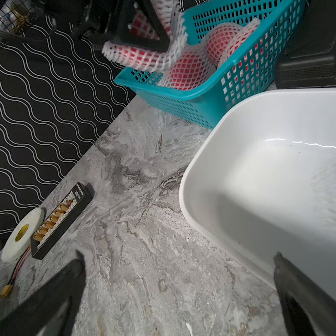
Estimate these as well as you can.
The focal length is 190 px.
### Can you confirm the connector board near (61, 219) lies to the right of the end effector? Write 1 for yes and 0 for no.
0

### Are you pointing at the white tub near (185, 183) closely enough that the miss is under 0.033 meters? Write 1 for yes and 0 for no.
1

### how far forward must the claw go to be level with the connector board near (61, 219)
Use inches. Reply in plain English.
Projected onto the approach axis, the distance from the fingertips to the connector board near (61, 219) comes to 9.0 inches.

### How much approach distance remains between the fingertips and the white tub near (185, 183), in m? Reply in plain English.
Projected onto the approach axis, the distance from the fingertips to the white tub near (185, 183) comes to 0.107 meters.

